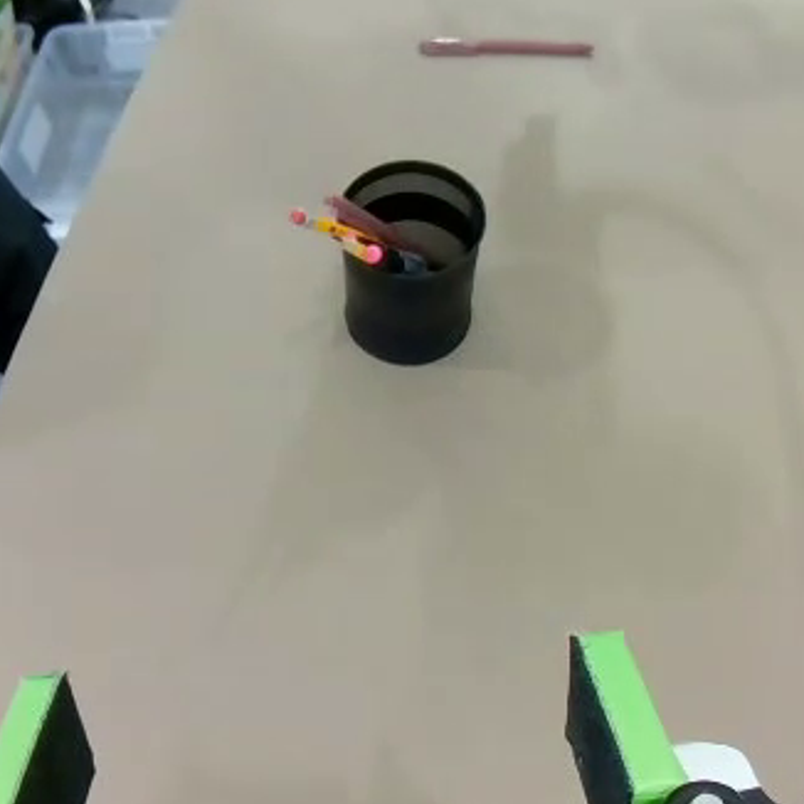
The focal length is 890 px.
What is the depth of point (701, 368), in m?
0.541
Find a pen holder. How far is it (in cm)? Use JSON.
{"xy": [403, 316], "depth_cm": 50.9}
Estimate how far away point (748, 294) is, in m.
0.560
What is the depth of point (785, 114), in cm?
62.5
